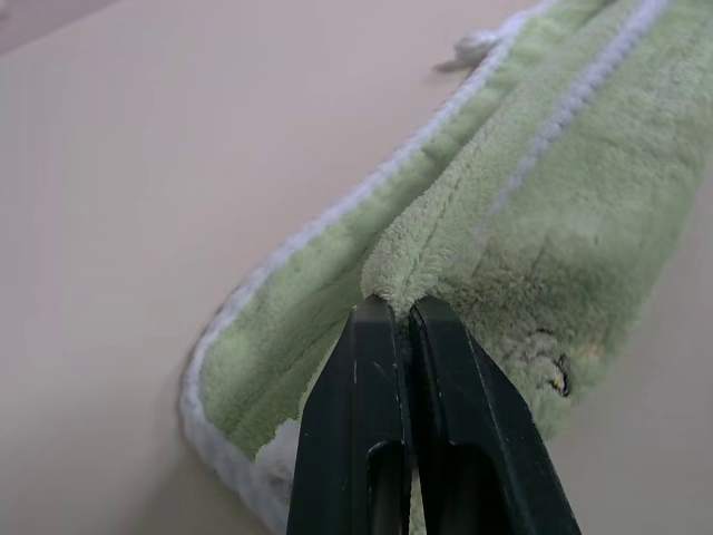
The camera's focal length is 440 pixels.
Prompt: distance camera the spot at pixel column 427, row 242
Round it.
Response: 0.10m, roughly.

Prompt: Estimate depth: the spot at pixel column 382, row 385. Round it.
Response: About 0.06m from the camera.

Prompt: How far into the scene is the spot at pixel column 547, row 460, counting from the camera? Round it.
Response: Estimated at 0.06m.

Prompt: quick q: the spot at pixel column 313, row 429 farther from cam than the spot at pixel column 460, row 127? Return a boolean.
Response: False

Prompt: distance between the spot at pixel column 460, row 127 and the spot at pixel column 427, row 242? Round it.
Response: Around 0.12m, point to point.

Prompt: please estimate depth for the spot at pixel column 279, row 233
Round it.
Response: 0.17m.

